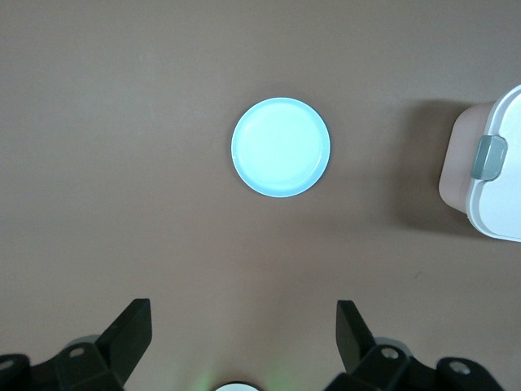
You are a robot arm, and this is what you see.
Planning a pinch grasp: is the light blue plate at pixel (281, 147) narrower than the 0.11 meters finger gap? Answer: No
